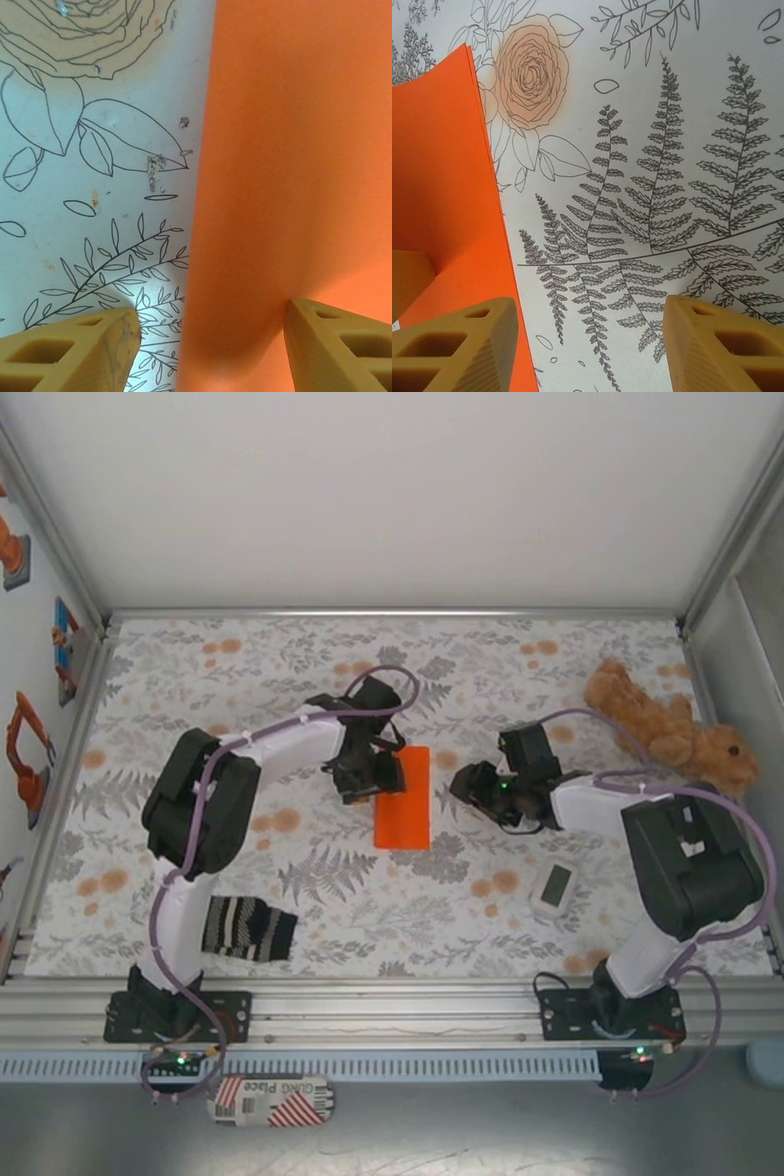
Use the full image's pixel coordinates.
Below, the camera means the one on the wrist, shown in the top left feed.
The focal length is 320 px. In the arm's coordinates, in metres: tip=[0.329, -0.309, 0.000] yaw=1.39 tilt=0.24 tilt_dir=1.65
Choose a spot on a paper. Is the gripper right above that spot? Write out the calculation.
Paper: at (326, 163)
Going straight down, the gripper lands at: (205, 315)
Offset right in the image: about 0.032 m
Offset up in the image: about 0.043 m
Image right, in the arm's axes = (cos(yaw), sin(yaw)) = (cos(1.39), sin(1.39)) = (0.180, 0.984)
Image up, in the arm's axes = (-sin(yaw), cos(yaw)) = (-0.984, 0.180)
Move = offset right * image right + offset up * image up = 0.032 * (0.180, 0.984) + 0.043 * (-0.984, 0.180) = (-0.037, 0.039) m
Goal = tip + move = (0.329, -0.309) + (-0.037, 0.039) = (0.292, -0.270) m
Length of the move = sqrt((-0.037)^2 + 0.039^2) = 0.054 m
Lined up (within 0.02 m)? 0.054 >= 0.02, so no
